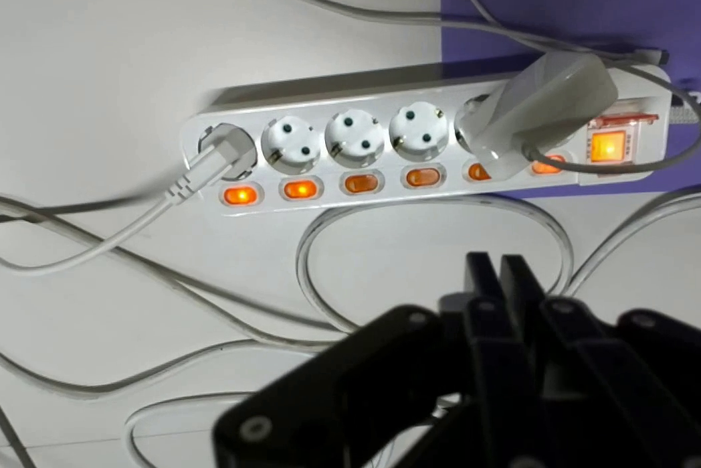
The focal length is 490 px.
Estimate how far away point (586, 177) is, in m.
0.326
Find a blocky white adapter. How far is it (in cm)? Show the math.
Pixel: (560, 99)
Edge pixels: (469, 151), (606, 67)
Apparent span = √((606 - 469)² + (151 - 67)²) = 161 px
True span ≈ 7.3 cm
Distance from the camera = focal length × true span / apparent span = 490 × 7.3 / 161 = 22.2 cm
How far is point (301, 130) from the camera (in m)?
0.331
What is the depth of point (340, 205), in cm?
33.9
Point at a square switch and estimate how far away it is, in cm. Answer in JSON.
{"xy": [607, 146], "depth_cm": 32.1}
